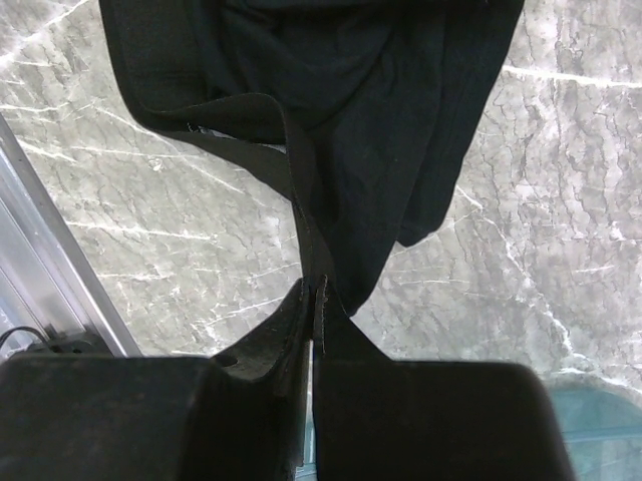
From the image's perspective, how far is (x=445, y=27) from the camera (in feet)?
0.691

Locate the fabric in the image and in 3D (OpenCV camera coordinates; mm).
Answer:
(382, 120), at (32, -69, 232)

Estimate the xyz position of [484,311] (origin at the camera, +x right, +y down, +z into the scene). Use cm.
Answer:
(11.6, 5.4, 29.2)

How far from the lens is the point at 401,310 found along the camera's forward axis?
0.290m

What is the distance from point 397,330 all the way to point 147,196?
19.8 cm

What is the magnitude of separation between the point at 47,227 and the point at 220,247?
0.112 m

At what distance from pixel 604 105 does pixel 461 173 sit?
9.1 centimetres

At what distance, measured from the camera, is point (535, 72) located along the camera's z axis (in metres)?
0.224

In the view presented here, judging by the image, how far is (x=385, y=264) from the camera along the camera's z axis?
0.273m

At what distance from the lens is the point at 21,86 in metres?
0.220

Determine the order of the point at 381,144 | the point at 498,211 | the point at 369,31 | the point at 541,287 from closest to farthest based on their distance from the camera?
the point at 369,31
the point at 381,144
the point at 498,211
the point at 541,287

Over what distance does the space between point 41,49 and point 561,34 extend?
286 mm

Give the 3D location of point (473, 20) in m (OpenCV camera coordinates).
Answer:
(0.078, -0.117, 0.209)

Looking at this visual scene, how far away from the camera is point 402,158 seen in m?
0.238

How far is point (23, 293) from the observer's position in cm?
27.5

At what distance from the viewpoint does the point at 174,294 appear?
0.916ft

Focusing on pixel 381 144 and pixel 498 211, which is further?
pixel 498 211

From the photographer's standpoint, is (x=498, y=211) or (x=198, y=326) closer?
(x=498, y=211)
